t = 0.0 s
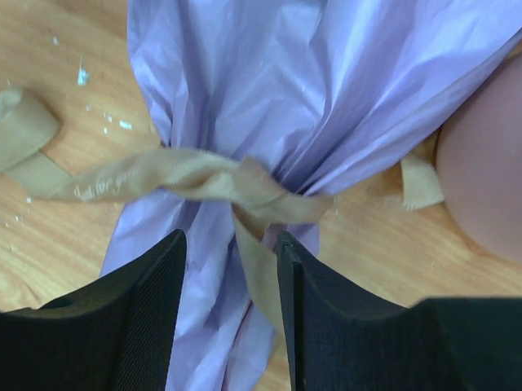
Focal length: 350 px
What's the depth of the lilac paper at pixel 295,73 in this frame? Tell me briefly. About 16.5 cm from the camera.
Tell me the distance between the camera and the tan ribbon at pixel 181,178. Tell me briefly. Estimated at 15.8 cm.
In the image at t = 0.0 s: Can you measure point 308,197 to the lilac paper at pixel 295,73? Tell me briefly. roughly 5.9 cm
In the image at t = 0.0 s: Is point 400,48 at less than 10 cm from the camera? no
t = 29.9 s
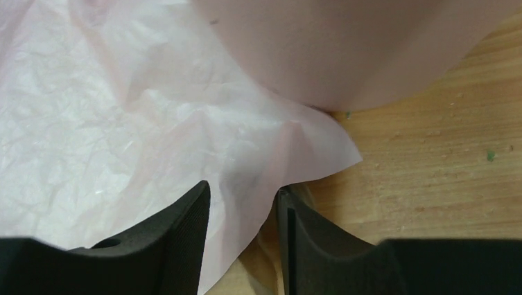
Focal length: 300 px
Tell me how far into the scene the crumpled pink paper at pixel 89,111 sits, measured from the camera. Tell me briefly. About 19.1 cm from the camera.
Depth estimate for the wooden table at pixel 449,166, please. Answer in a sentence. It's about 14.3 cm away.
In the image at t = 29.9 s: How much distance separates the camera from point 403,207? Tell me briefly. Maybe 14.7 cm.
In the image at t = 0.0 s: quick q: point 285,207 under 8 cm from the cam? no
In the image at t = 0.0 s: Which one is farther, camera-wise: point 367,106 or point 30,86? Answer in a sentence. That would be point 30,86.
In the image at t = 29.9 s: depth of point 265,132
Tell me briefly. Depth: 15.2 cm.
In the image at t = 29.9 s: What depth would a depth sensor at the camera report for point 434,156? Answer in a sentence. It's 14.5 cm away.
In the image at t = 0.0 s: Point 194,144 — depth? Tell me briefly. 18.0 cm, roughly.
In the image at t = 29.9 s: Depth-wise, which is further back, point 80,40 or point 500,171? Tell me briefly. Farther: point 80,40
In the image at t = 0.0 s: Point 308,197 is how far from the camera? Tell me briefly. 16.5 cm, roughly.
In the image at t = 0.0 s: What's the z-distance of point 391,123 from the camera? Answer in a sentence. It's 16.5 cm away.
